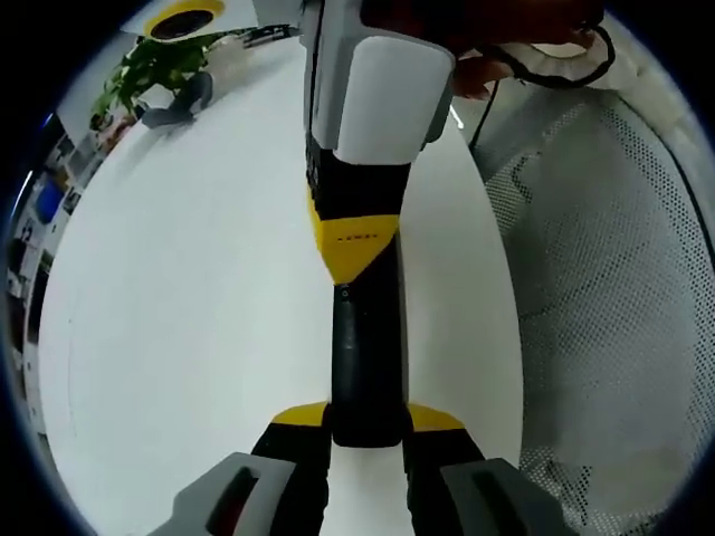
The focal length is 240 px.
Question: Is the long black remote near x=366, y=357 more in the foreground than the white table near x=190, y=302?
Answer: yep

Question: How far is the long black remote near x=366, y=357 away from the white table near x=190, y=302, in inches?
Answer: 6 inches

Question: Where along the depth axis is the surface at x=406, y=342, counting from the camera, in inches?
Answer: 5 inches

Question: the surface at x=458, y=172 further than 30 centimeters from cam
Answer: nope

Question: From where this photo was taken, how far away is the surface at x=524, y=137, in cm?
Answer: 15 centimeters

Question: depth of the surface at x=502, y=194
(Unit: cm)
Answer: 19 centimeters

